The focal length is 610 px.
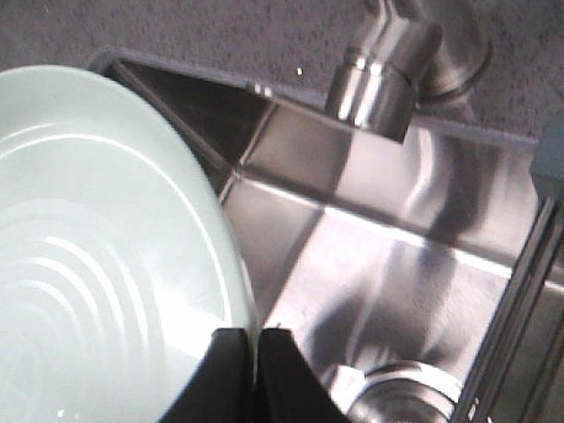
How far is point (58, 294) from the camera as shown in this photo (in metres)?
0.172

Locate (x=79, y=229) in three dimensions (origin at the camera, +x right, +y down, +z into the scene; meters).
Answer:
(-0.058, 0.005, 0.174)

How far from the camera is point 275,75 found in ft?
1.339

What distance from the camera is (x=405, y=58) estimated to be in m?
0.283

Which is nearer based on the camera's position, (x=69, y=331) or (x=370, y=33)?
(x=69, y=331)

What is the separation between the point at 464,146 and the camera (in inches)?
13.24

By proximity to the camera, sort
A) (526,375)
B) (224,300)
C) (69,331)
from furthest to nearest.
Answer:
(526,375), (69,331), (224,300)

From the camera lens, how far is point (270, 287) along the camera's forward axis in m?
0.573

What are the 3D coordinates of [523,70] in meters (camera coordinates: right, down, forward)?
(0.121, -0.071, 0.317)

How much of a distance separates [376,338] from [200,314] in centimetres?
38.0

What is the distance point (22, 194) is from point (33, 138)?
1.8 cm

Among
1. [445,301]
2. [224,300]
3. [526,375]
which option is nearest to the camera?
[224,300]

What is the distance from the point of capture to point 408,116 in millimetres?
294

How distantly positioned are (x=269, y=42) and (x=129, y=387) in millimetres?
316

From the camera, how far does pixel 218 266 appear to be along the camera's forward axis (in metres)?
0.146

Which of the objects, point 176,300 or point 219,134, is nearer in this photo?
point 176,300

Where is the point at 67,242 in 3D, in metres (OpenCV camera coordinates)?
(-0.062, 0.009, 0.175)

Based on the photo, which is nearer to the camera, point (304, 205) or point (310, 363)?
point (310, 363)

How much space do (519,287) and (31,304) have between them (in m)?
0.225

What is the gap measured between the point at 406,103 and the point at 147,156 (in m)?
0.160

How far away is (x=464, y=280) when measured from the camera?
0.484m

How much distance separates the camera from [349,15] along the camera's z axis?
397 mm
